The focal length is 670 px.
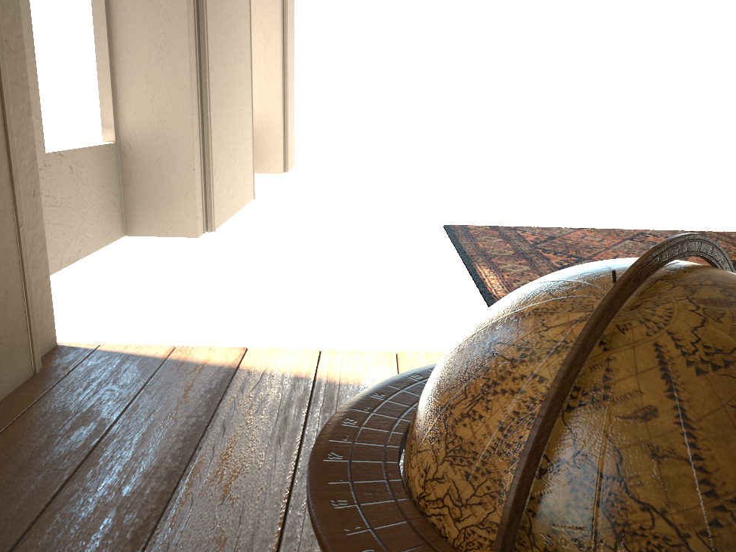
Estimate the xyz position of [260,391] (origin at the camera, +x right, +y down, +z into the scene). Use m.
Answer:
(-0.63, 0.68, 3.93)

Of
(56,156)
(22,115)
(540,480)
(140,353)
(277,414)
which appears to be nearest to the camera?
(540,480)

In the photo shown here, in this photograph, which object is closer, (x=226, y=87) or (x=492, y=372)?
(x=492, y=372)

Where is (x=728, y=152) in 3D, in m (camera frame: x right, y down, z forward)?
(9.12, -3.11, 17.08)

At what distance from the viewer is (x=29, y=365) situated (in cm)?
404

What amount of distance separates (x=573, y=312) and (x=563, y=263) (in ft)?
21.3

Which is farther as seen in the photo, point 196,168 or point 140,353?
point 196,168

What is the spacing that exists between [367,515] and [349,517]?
30 mm

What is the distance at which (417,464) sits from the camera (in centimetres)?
118

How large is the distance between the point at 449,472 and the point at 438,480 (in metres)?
0.03

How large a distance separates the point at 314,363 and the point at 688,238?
3.39 metres

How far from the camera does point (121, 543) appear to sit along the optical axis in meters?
2.54

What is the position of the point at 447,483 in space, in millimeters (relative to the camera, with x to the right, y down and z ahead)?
(129, 338, 1080)

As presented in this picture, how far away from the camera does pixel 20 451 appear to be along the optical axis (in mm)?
3195

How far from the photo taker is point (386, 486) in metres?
1.20

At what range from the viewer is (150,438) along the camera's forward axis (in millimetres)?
3350

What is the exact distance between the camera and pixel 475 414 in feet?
3.53

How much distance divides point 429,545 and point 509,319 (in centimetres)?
40

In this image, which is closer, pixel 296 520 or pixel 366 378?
pixel 296 520

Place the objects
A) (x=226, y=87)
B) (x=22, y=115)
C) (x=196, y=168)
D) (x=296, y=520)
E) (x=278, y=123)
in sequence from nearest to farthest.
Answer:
(x=296, y=520)
(x=22, y=115)
(x=196, y=168)
(x=226, y=87)
(x=278, y=123)

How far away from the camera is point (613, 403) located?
0.95m

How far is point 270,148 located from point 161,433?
13027mm

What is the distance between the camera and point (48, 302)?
4.46 metres
